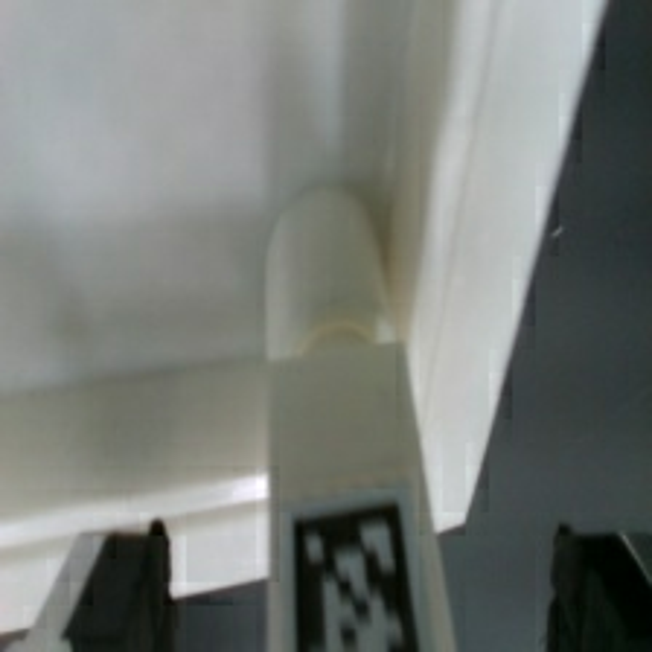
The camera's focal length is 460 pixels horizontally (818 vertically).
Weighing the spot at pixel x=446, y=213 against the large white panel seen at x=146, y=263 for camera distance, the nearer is the spot at pixel x=446, y=213.
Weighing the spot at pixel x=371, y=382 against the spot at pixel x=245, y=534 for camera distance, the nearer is the spot at pixel x=371, y=382.
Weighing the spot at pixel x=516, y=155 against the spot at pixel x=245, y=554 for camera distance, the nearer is the spot at pixel x=516, y=155.
